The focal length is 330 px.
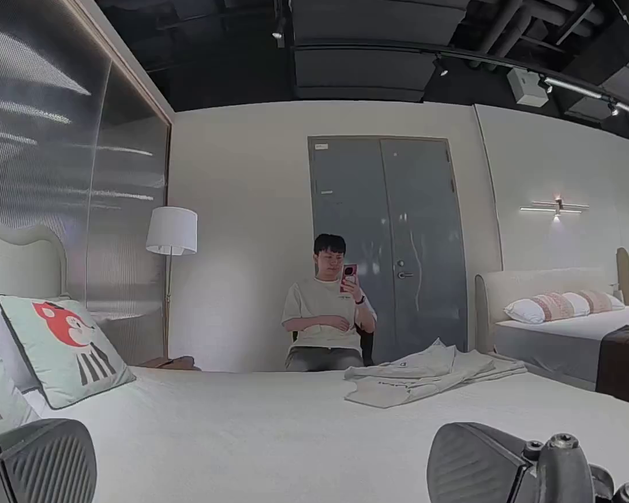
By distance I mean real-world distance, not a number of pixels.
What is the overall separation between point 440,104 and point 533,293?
2129 mm

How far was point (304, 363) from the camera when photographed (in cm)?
149.5

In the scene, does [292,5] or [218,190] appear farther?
[218,190]

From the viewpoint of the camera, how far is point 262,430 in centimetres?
64.6

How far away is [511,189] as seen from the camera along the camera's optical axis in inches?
120.83

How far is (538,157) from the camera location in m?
3.15

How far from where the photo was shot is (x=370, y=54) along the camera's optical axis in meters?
2.46

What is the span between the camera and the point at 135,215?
2270 mm

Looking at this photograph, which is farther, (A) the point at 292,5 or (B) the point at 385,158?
(B) the point at 385,158

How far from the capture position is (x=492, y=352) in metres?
2.58

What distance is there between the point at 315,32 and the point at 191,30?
5.618ft

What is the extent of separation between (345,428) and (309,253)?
224.0cm

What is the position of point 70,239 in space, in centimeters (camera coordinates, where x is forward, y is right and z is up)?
(143.6, -130.2, 8.2)

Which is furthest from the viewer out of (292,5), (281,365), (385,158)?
(385,158)

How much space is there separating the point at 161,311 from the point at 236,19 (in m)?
3.08

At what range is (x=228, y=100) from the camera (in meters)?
3.07

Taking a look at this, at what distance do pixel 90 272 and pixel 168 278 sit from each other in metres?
1.09

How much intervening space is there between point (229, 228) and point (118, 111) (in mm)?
1381

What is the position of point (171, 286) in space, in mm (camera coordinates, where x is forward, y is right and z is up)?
(2694, -1255, -303)

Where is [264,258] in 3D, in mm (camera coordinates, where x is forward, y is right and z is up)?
(2820, -431, -61)

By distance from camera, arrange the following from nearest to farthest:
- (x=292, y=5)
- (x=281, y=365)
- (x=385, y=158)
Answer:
1. (x=292, y=5)
2. (x=281, y=365)
3. (x=385, y=158)

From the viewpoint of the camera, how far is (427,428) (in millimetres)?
623
